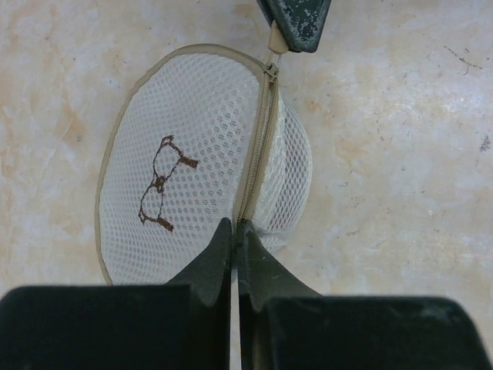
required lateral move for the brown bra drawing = left
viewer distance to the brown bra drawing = 7.4 in
